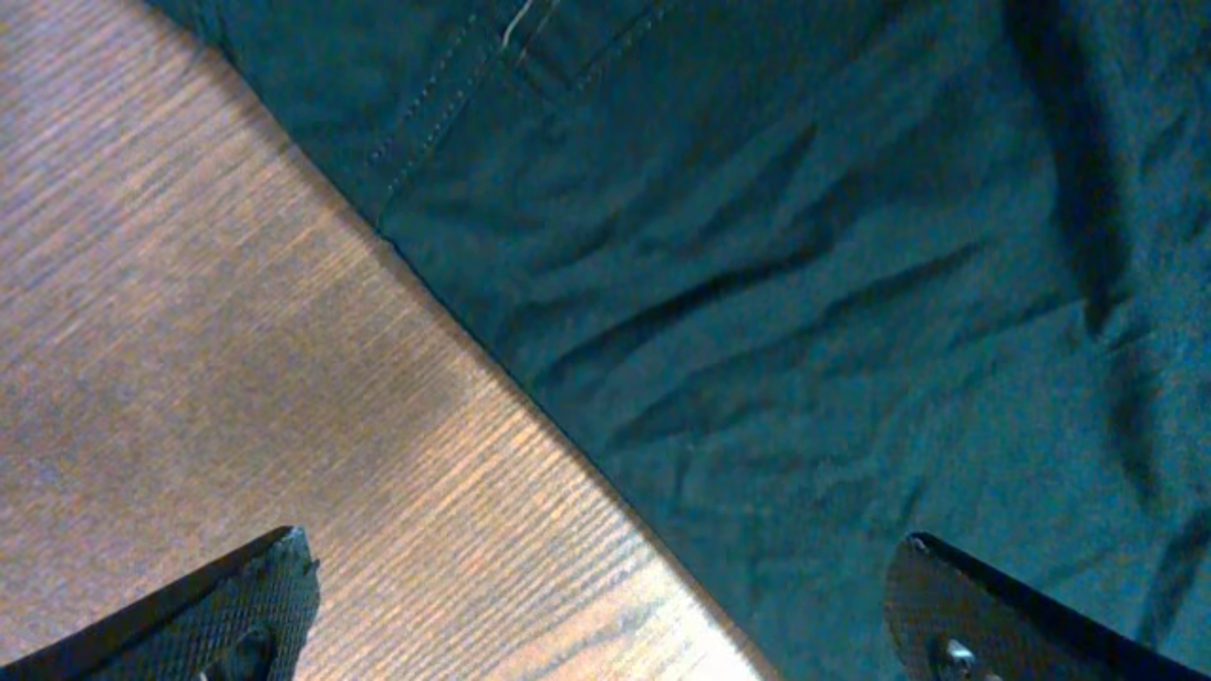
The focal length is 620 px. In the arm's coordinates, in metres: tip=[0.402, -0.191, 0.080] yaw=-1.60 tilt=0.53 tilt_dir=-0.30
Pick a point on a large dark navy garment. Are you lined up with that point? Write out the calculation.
Large dark navy garment: pixel (805, 227)
Spot straight below the gripper: (553, 478)
Offset right in the image ≈ 0.084 m
Offset up in the image ≈ 0.081 m
Image right, in the arm's axes = (cos(yaw), sin(yaw)) = (cos(-1.60), sin(-1.60)) = (-0.029, -1.000)
Image up, in the arm's axes = (-sin(yaw), cos(yaw)) = (1.000, -0.029)
Move = offset right * image right + offset up * image up = 0.084 * (-0.029, -1.000) + 0.081 * (1.000, -0.029) = (0.079, -0.086) m
Target = tip + move = (0.402, -0.191) + (0.079, -0.086) = (0.481, -0.277) m
Length of the move = sqrt(0.079^2 + (-0.086)^2) = 0.117 m
Lined up (within 0.02 m)? 0.117 >= 0.02, so no
